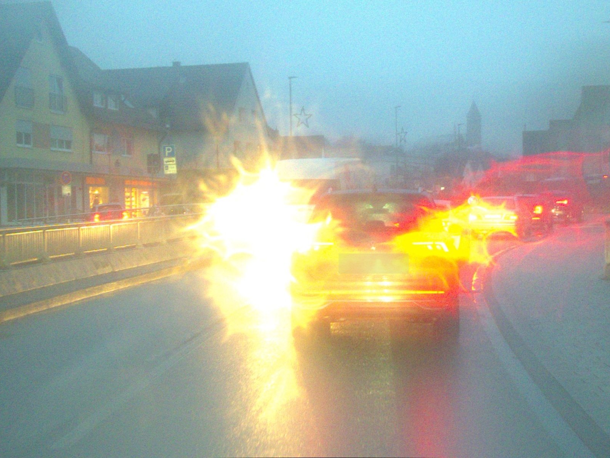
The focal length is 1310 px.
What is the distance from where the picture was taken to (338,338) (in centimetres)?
1315

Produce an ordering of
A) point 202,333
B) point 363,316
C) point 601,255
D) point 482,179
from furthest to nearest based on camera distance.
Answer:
point 482,179
point 601,255
point 202,333
point 363,316

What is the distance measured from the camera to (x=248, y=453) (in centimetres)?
812

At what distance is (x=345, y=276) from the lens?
1306 cm

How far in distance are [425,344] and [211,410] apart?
4.06 meters

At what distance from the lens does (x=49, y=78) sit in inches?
2818

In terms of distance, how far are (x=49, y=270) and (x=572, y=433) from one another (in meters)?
14.5

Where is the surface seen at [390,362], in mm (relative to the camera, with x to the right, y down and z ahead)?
(848, 1307, 12883)

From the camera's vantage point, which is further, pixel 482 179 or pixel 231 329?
pixel 482 179

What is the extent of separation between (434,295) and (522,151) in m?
10.5

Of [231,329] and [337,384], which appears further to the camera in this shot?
[231,329]

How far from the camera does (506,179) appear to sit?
5816 centimetres

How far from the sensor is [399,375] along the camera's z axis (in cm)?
1296

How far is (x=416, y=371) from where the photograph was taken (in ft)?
42.0

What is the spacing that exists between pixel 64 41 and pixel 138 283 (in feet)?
168

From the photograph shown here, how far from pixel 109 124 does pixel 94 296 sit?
2312 inches

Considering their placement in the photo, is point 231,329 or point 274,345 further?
point 231,329

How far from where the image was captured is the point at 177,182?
63138mm

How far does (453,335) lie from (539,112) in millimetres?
10726

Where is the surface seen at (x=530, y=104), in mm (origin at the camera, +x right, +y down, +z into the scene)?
(3949, -2158, 22787)

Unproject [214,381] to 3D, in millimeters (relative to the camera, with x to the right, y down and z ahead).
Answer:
(-777, 1308, 11290)

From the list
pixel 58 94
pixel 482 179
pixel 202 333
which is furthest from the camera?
pixel 58 94

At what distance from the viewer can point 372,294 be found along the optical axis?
12997mm
